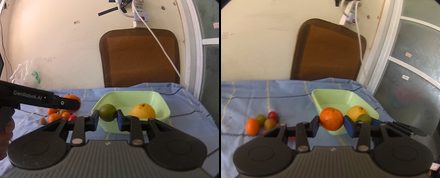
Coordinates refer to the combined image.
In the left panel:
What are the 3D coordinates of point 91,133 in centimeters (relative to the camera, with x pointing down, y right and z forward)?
(10.6, -3.8, 22.1)

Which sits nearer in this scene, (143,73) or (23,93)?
(23,93)

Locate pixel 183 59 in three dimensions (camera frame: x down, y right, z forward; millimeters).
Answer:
(-148, 388, 399)

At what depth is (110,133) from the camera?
21.8cm

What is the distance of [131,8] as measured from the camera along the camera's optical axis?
0.371 meters

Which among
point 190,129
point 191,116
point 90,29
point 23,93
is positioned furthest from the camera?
point 90,29

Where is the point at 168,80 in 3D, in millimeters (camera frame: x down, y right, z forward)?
(-40, 297, 431)

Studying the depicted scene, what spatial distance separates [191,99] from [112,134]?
0.330 meters

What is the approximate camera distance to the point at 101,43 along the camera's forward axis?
0.424 meters

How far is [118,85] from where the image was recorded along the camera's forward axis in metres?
0.479

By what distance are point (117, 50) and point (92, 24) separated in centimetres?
18.8

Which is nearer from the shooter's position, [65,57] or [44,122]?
[44,122]

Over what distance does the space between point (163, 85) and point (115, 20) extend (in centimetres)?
38.0

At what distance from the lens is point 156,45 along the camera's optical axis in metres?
0.390

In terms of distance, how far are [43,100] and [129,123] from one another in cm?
9.4

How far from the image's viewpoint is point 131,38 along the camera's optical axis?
0.395 metres

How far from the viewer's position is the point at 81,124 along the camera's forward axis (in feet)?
0.261

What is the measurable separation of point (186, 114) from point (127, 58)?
0.327m

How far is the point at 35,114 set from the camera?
0.305m

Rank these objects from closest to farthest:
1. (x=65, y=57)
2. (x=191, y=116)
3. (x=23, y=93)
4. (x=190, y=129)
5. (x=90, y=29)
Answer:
(x=23, y=93)
(x=190, y=129)
(x=191, y=116)
(x=90, y=29)
(x=65, y=57)

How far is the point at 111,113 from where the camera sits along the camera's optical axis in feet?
0.438

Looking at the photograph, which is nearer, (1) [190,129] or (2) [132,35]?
(1) [190,129]

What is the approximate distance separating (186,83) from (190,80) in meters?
0.036
